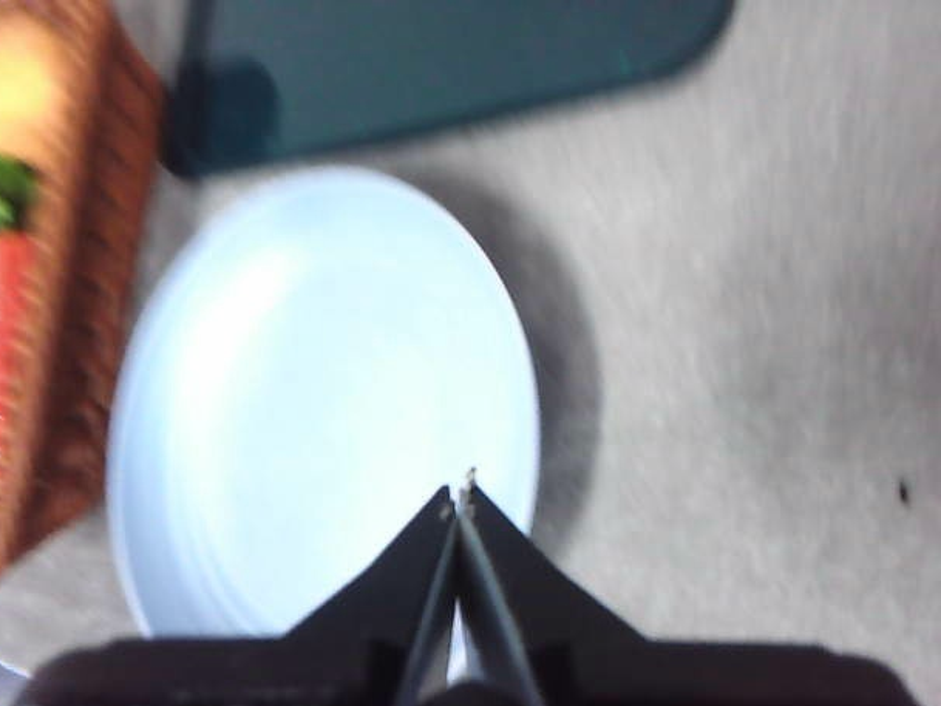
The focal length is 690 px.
Gripper-to-basket located at (87, 212) alignment offset, please. Reply in plain English.
16.4 cm to the left and 2.5 cm up in the tool frame.
How far is the plate located at (328, 362) displaced sideways from the gripper fingers? Tell me briefly.
About 5.3 cm to the left, I think.
how far do I still have to push forward to be even with the plate located at (328, 362)
Tell me briefly.
15.6 cm.
